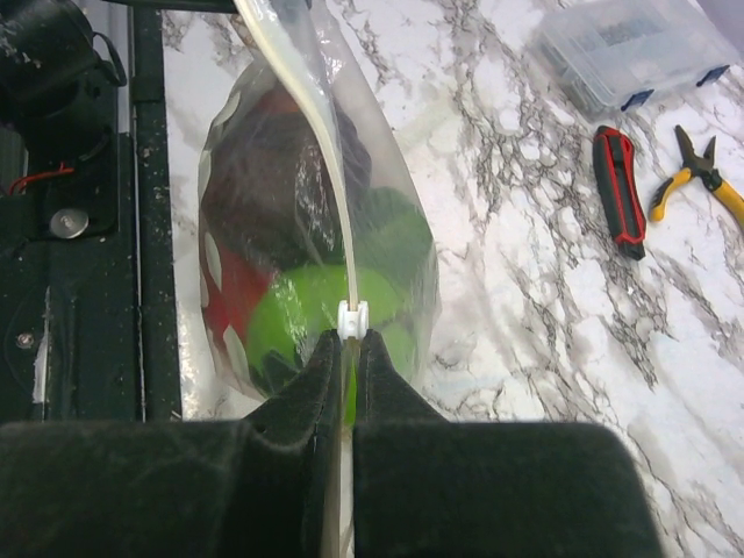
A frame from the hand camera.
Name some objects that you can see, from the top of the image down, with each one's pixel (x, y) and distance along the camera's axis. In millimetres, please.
1. clear plastic organizer box: [608, 57], 499 mm
2. red black utility knife: [613, 151], 465 mm
3. yellow black pliers: [703, 167], 479 mm
4. green object: [393, 240], 190 mm
5. red object: [231, 302], 197 mm

